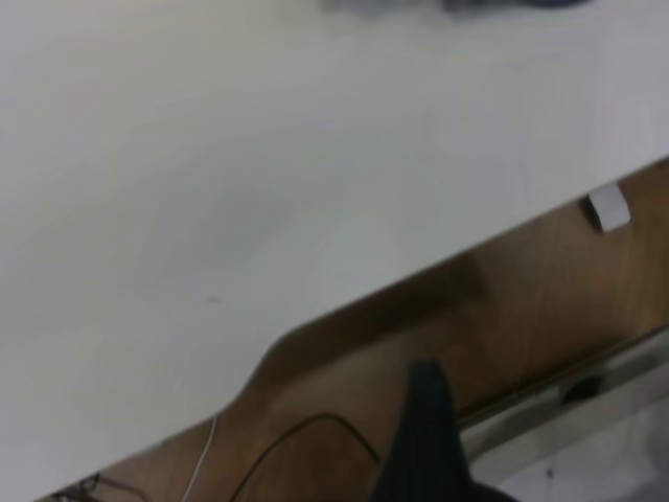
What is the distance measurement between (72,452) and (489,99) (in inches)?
13.24

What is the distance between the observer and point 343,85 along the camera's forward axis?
423mm

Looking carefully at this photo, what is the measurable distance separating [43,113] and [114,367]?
185 millimetres

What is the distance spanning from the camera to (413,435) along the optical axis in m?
0.10

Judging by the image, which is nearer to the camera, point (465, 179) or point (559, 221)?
point (465, 179)

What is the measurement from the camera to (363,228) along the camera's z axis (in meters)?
0.40

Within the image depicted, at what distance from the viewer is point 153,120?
433 mm

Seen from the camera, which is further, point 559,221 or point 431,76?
point 559,221

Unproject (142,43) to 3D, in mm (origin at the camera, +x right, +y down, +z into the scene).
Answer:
(-138, -149, 448)

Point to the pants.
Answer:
(460, 5)

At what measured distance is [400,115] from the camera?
413 mm

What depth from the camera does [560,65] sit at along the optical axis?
1.365 ft

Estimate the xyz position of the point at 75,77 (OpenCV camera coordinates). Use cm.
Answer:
(-18.4, -12.5, 44.8)

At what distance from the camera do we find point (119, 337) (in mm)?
400

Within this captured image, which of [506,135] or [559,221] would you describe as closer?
[506,135]

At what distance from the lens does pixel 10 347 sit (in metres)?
0.41

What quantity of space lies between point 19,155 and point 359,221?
9.32 inches

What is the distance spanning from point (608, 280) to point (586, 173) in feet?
1.56
